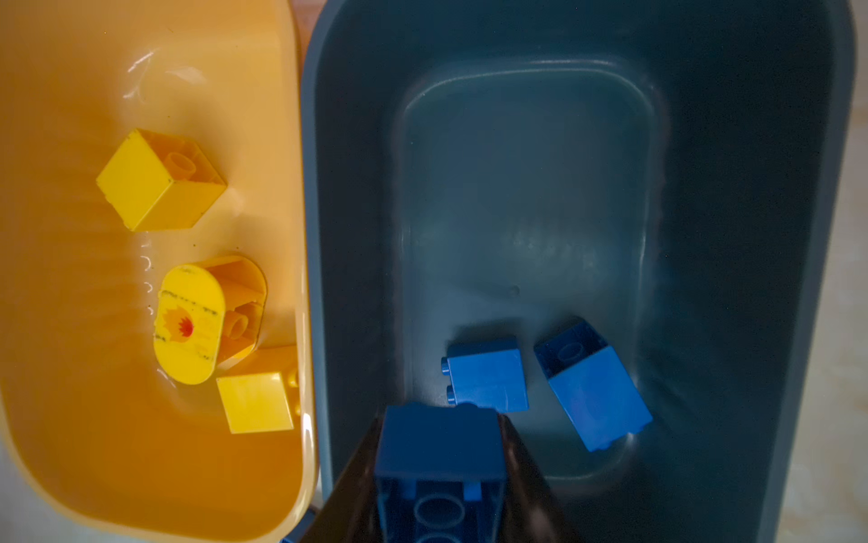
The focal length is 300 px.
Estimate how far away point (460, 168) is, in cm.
16.2
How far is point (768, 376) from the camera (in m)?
0.10
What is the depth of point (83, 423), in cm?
16.9
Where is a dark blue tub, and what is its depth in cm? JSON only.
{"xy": [559, 161], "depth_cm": 15.6}
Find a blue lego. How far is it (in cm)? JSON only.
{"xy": [583, 368], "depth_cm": 13.7}
